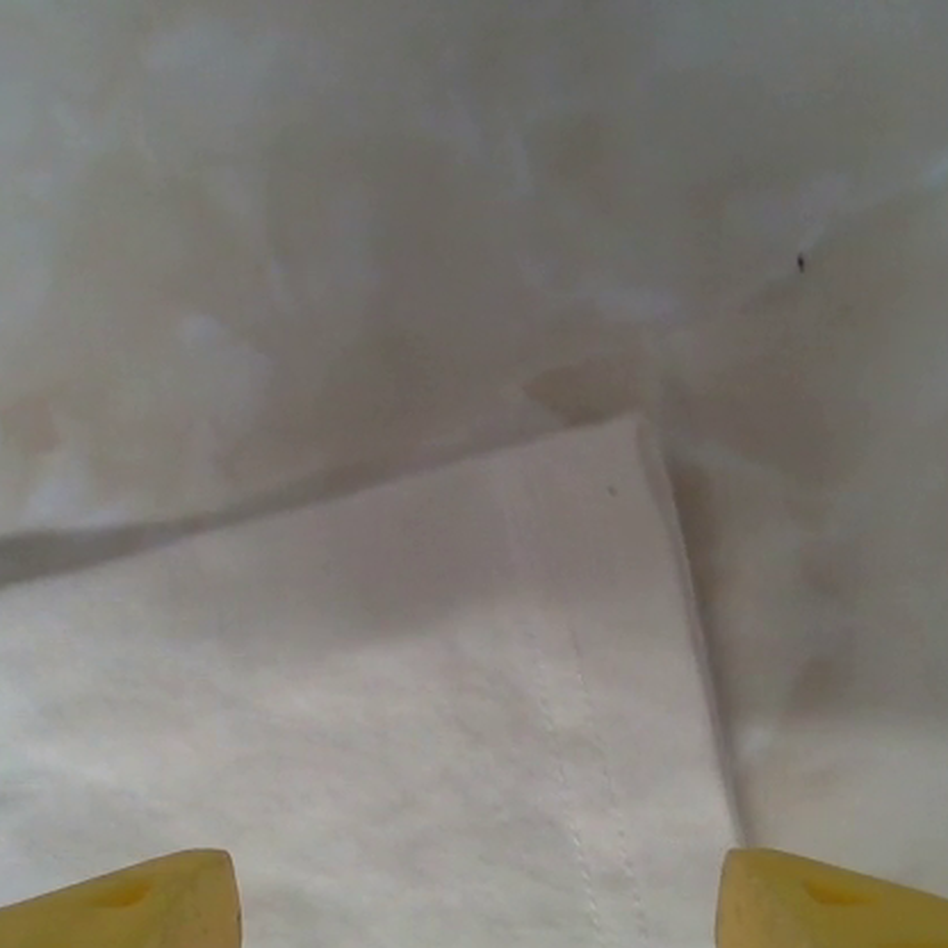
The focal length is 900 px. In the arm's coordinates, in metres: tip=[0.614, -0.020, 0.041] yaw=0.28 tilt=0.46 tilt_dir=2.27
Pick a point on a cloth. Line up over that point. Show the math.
Cloth: at (418, 693)
Spot straight below the gripper: (515, 815)
Offset right in the image ≈ -0.013 m
Offset up in the image ≈ 0.016 m
Image right, in the arm's axes = (cos(yaw), sin(yaw)) = (cos(0.28), sin(0.28)) = (0.961, 0.276)
Image up, in the arm's axes = (-sin(yaw), cos(yaw)) = (-0.276, 0.961)
Move = offset right * image right + offset up * image up = -0.013 * (0.961, 0.276) + 0.016 * (-0.276, 0.961) = (-0.017, 0.012) m
Goal = tip + move = (0.614, -0.020) + (-0.017, 0.012) = (0.597, -0.008) m
Length of the move = sqrt((-0.017)^2 + 0.012^2) = 0.021 m
Lined up before moving (within 0.02 m)? 0.021 >= 0.02, so no
